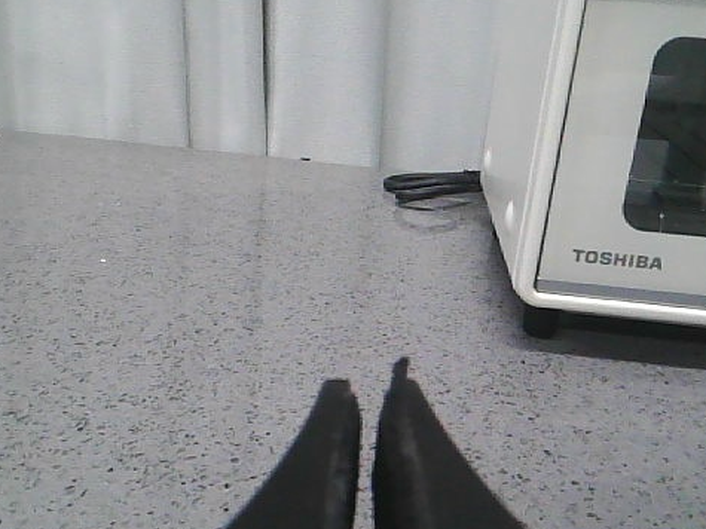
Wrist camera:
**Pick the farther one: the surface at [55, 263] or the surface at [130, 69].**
the surface at [130, 69]

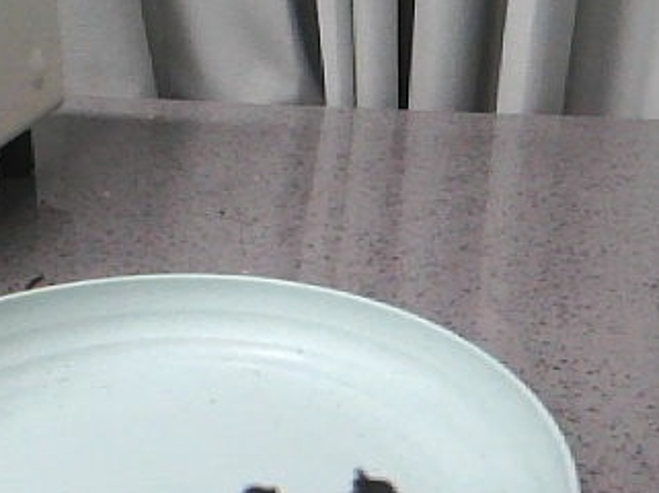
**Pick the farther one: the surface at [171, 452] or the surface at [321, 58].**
the surface at [321, 58]

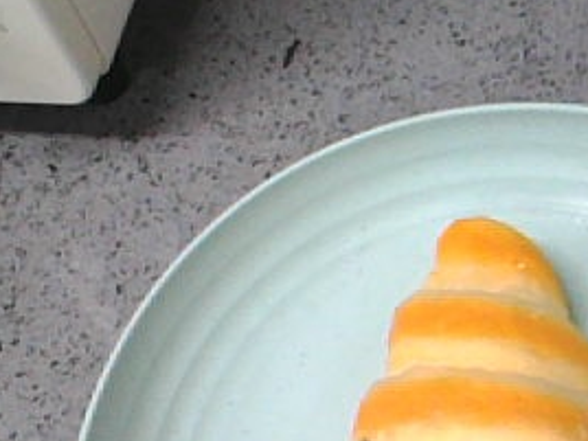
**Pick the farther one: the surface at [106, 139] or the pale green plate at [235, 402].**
the surface at [106, 139]

